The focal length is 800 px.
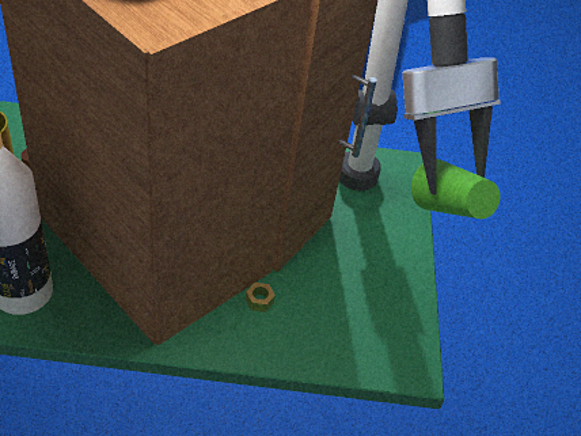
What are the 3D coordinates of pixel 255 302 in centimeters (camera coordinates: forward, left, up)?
(119.7, 5.2, -12.6)

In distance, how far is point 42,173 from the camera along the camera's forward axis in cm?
117.7

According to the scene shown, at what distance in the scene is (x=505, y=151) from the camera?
110.70 inches

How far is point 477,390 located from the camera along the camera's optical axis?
84.58 inches

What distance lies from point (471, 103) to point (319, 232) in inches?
17.11

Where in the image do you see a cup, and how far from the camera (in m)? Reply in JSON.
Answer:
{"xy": [455, 192], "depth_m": 0.968}

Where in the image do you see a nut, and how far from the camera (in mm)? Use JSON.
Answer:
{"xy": [258, 303], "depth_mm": 1196}

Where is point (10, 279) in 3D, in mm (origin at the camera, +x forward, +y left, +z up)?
(1097, 388, -85)

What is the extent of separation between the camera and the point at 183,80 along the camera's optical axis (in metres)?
0.833

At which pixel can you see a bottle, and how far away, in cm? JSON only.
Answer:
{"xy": [7, 226], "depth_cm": 102.0}

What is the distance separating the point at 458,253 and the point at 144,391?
1040 millimetres

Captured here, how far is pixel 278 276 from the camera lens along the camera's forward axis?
1260 millimetres

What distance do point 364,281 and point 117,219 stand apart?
42.7 centimetres

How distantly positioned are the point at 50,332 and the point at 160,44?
0.537 meters

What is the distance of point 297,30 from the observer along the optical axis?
0.920 metres

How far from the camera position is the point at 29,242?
1065 mm

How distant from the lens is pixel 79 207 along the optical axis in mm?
1123
